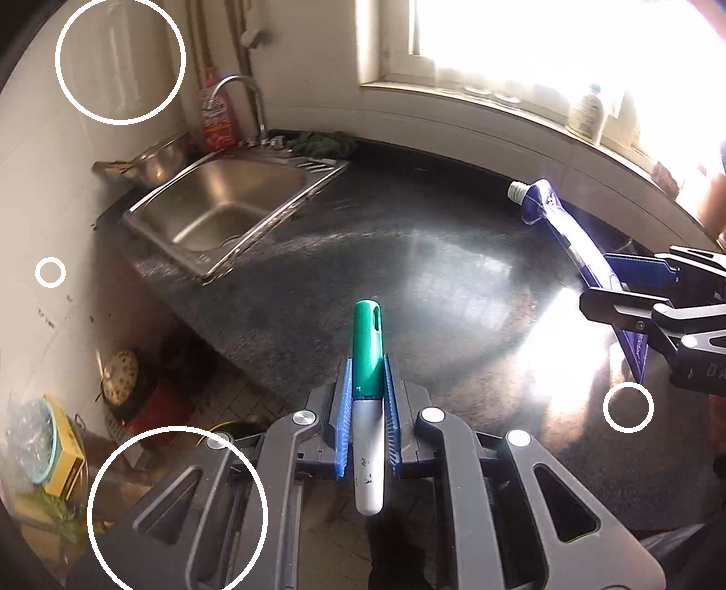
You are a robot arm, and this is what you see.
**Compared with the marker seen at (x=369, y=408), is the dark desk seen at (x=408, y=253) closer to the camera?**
nope

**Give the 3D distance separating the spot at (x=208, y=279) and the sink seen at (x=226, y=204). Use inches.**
~20.3 inches

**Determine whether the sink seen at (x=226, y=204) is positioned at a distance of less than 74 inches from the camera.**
yep

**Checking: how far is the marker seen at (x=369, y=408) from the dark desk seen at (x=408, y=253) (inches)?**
~11.9 inches

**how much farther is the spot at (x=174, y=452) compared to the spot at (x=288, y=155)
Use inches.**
~8.9 inches

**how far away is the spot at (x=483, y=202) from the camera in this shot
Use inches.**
~18.8 inches

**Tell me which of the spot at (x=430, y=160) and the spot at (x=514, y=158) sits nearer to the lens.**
the spot at (x=514, y=158)

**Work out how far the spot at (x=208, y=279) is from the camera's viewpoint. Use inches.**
~14.2 inches

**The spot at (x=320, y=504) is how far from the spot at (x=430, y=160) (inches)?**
~40.9 inches

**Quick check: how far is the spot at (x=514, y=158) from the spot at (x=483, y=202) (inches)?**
~4.6 inches

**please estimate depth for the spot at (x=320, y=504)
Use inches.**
~28.5 inches

